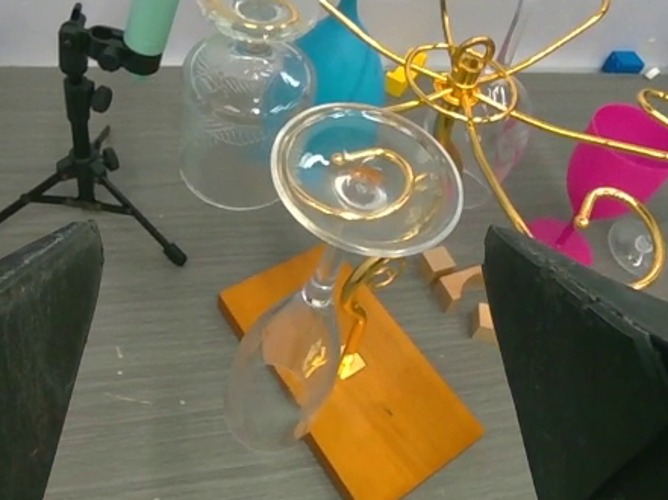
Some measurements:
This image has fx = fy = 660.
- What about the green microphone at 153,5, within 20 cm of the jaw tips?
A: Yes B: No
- B
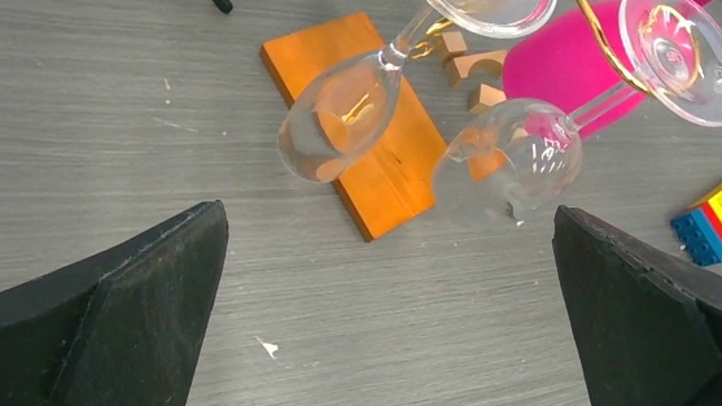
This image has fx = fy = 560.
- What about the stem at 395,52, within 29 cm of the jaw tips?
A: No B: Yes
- B
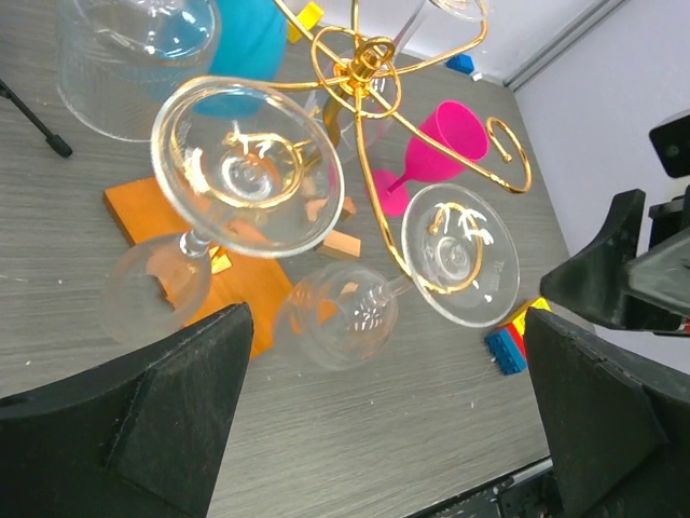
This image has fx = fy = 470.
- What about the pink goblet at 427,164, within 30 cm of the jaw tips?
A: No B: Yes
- A
